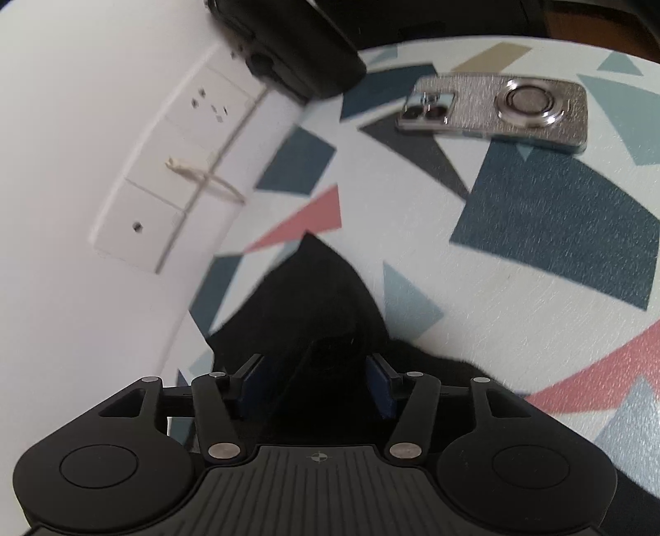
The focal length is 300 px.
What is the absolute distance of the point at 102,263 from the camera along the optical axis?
30.9cm

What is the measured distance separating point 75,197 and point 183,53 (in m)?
0.21

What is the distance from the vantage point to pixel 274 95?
1.184 ft

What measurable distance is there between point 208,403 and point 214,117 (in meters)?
0.36

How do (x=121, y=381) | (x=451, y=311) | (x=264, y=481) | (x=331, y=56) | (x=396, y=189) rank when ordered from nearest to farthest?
(x=264, y=481) < (x=451, y=311) < (x=396, y=189) < (x=331, y=56) < (x=121, y=381)

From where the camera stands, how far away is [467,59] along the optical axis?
228mm

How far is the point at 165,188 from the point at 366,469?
36.7cm

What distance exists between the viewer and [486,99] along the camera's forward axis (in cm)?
18.9

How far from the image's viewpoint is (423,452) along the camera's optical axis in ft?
0.19

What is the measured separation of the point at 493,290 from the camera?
16.4 cm

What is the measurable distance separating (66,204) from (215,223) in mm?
197

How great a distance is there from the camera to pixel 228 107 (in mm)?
332

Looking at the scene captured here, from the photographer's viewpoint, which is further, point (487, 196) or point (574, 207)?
point (487, 196)

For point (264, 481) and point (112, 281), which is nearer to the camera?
point (264, 481)

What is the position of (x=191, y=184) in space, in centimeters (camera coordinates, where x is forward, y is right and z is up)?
(34.6, -15.1, 12.8)

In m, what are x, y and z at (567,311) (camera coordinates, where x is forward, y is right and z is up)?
(0.129, 0.138, -0.012)

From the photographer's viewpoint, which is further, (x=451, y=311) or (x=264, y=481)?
(x=451, y=311)

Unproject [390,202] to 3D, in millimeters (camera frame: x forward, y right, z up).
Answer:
(236, 60, 69)

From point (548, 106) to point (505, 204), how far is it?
0.10 m

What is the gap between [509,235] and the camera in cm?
16.6

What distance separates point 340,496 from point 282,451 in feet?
0.06

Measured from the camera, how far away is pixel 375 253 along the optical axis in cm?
23.0

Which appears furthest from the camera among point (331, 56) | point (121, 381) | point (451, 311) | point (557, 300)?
point (121, 381)
